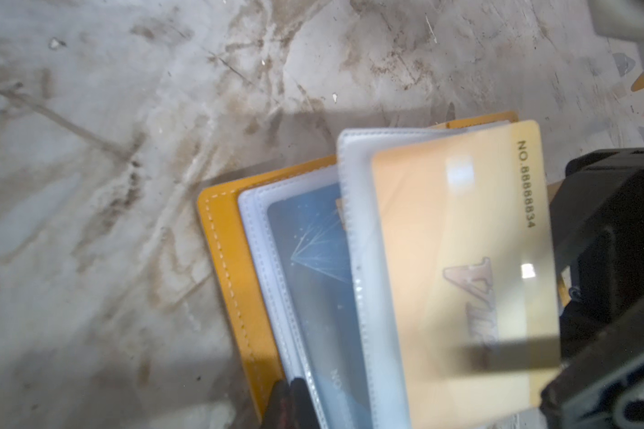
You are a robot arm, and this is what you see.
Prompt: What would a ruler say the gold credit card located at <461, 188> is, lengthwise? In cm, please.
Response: 7.8 cm

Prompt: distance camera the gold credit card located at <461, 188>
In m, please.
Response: 0.087 m

